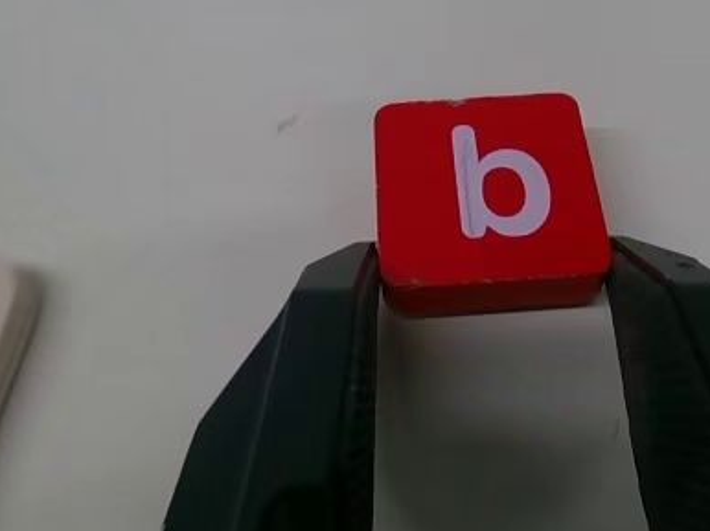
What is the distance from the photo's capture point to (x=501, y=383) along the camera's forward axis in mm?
105

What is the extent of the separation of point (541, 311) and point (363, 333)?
42mm

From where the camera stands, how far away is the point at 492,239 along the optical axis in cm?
9.4

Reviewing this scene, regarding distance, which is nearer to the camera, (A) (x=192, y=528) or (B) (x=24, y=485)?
(A) (x=192, y=528)

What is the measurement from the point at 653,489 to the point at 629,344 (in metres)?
0.017

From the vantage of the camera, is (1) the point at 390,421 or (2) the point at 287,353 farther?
(1) the point at 390,421

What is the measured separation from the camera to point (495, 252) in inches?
3.67

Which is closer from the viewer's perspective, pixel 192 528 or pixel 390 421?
pixel 192 528

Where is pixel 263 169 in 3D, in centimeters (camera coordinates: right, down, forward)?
(-1.5, -1.6, 11.8)

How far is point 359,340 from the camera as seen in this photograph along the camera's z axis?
74 mm

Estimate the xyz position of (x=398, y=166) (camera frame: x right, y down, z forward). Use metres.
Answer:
(0.006, -0.014, 0.099)

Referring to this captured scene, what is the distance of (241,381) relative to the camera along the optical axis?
7.2cm

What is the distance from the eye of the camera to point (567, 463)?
0.097 meters

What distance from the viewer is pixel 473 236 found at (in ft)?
0.310

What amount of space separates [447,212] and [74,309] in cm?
5.6

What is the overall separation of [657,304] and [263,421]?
0.140 feet

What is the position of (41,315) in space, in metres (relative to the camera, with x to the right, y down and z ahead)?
(-0.045, 0.007, 0.109)

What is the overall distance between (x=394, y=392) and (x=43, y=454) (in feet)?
0.155

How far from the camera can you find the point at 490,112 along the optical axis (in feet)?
0.327

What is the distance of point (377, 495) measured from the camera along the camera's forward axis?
9.8 cm
